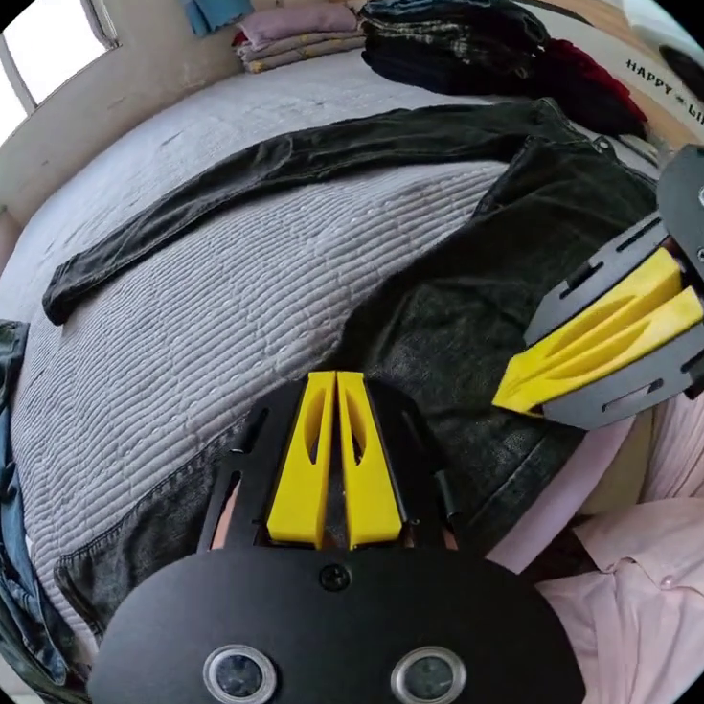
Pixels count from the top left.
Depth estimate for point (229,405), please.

~18cm

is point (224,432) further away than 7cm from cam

Yes

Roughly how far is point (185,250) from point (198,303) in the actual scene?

~10cm

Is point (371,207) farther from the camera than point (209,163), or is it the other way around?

Point (209,163)

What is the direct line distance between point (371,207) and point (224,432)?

~24cm

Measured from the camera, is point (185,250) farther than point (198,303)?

Yes

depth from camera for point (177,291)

~24cm

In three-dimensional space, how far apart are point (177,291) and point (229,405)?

~15cm

